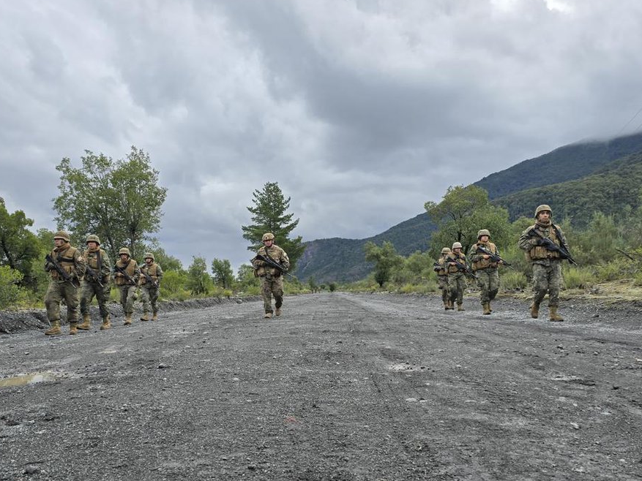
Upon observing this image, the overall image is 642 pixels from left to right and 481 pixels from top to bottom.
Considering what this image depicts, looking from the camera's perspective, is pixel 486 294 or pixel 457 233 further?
pixel 457 233

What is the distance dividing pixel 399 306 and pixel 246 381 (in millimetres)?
13268

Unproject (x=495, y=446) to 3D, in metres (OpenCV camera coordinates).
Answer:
(0.86, 1.02, 2.16)

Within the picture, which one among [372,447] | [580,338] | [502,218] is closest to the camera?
[372,447]

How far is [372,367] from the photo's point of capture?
4.07 meters

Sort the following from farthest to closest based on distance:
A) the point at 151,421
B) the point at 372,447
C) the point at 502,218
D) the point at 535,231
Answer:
the point at 502,218
the point at 535,231
the point at 151,421
the point at 372,447

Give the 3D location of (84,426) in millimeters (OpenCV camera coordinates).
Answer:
(-1394, 1100, 2420)

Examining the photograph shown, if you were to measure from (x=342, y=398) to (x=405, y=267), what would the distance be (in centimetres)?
5741

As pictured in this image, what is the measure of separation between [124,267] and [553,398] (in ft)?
42.6

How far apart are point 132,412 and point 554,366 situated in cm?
376

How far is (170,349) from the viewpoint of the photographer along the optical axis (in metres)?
5.40

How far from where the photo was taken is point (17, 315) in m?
10.6

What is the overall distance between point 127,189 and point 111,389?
31.0 metres

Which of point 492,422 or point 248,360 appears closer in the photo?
point 492,422

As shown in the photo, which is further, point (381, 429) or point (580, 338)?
point (580, 338)

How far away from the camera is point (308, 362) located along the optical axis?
172 inches

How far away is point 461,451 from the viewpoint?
2.09 meters

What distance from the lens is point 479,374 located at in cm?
383

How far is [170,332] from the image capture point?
754 centimetres

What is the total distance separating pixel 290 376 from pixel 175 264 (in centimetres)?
4745

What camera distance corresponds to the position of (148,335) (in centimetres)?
721

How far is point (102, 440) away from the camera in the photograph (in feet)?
7.21

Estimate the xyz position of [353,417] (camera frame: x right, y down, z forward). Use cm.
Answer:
(19, 107, 258)
